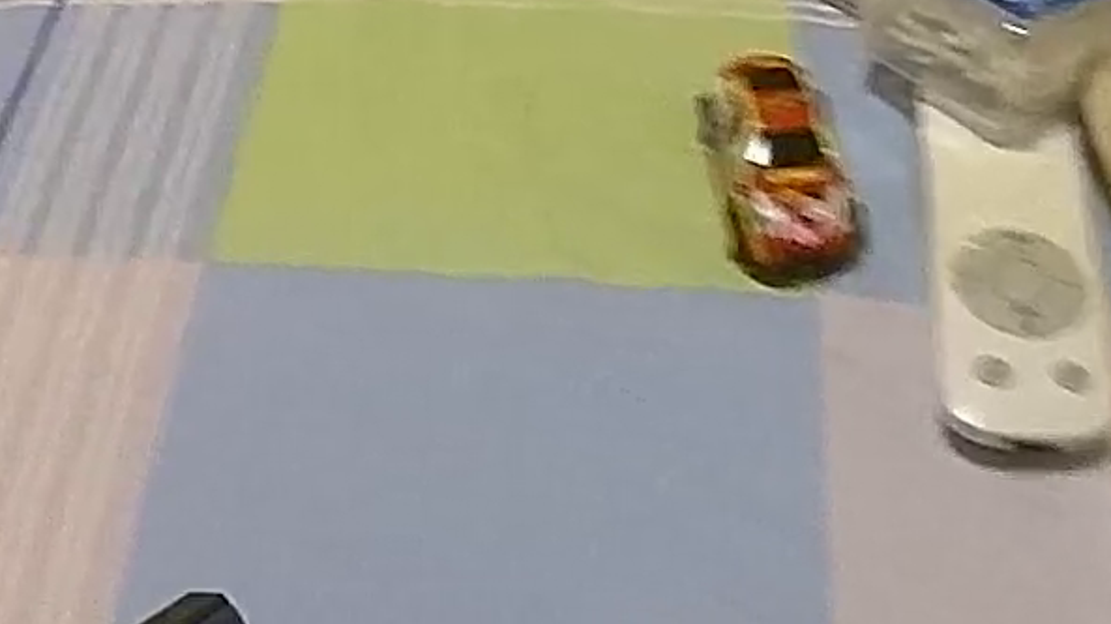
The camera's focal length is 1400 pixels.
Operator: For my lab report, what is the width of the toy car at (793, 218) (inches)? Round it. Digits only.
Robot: 1
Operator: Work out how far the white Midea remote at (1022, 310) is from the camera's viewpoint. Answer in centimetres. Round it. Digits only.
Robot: 31
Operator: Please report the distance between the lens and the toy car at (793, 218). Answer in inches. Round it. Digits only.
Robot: 13
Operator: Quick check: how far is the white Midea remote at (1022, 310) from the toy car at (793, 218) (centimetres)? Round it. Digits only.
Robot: 6
